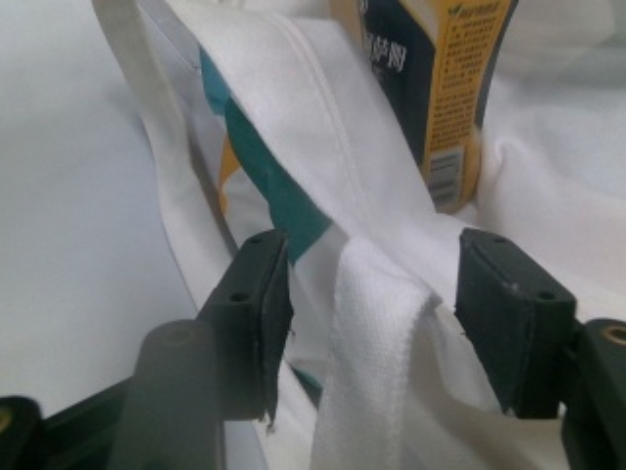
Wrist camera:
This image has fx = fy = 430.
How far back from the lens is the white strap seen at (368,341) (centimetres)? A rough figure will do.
about 9 cm

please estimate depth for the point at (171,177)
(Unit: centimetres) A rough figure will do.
about 23 cm

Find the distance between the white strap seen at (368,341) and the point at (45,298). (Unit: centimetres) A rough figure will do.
about 17 cm

